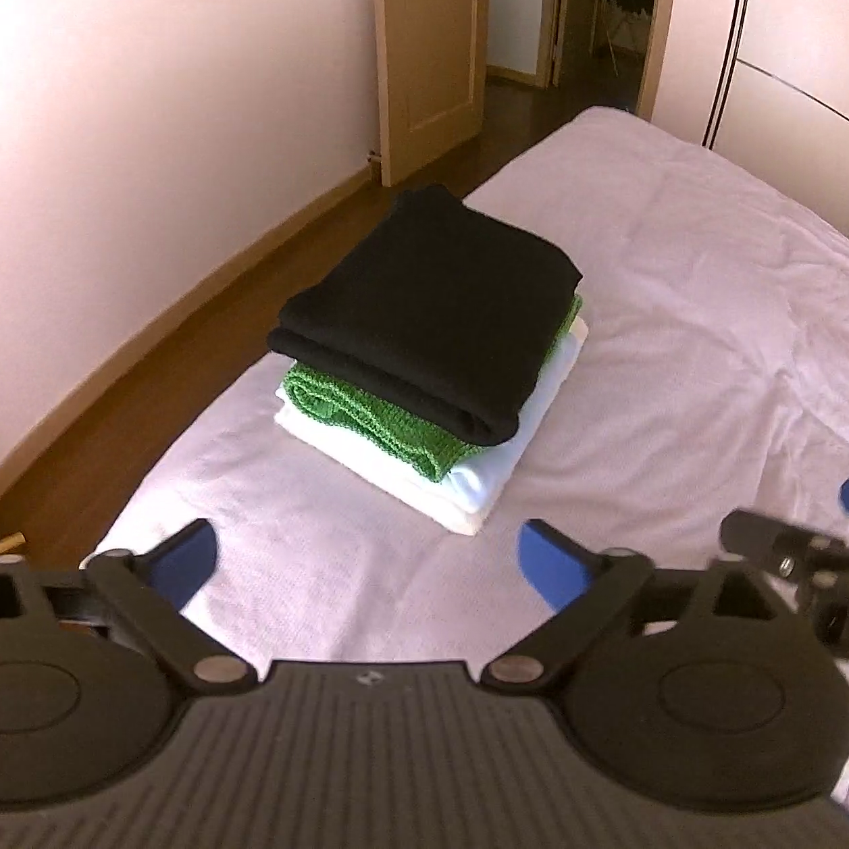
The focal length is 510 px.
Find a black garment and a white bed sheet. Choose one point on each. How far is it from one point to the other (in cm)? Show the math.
Black garment: at (443, 313), depth ≈ 39.8 cm
White bed sheet: at (751, 363), depth ≈ 55.3 cm
Difference across the image ≈ 47.2 cm
Depth difference = 55.3 - 39.8 = 15.5 cm
Total distance = √(difference across the image² + depth difference²) = √(47.2² + 15.5²) = 49.7 cm
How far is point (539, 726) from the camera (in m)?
0.049
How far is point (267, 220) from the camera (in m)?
1.557
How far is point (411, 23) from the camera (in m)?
1.387
